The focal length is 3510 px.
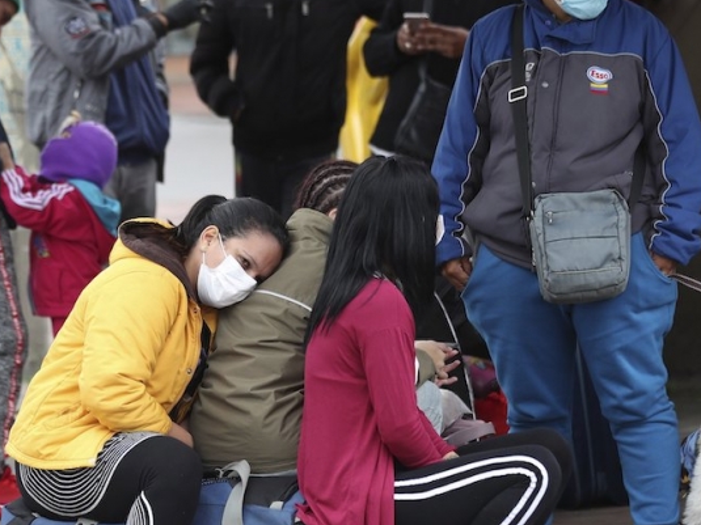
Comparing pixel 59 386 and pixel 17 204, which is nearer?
pixel 59 386

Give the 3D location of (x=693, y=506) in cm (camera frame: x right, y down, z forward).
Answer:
(99, 70, 1014)

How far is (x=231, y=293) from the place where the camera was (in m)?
9.02

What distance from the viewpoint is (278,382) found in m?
9.10

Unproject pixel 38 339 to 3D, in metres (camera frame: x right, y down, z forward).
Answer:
(-1.51, 0.38, 17.03)

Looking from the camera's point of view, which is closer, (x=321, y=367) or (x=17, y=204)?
(x=321, y=367)

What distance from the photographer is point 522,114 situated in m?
10.2

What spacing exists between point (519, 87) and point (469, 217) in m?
0.47

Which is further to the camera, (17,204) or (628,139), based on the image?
(17,204)

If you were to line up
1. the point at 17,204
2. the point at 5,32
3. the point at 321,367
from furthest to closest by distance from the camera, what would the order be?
the point at 5,32 > the point at 17,204 > the point at 321,367

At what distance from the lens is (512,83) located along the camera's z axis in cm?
1033

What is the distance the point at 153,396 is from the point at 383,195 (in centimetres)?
80

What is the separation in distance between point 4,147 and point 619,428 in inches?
123

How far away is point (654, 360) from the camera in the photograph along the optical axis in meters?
10.2

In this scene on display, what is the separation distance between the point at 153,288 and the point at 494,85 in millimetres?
1961

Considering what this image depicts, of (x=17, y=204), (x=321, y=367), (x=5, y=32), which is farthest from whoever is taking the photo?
(x=5, y=32)

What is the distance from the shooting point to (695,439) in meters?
11.1

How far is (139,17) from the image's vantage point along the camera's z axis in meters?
14.7

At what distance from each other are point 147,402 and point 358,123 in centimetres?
737

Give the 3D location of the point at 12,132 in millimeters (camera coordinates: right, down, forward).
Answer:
(-1604, -616, 16637)

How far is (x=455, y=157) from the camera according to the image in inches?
420

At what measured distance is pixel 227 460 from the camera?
9.14 m

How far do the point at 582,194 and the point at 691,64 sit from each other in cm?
442
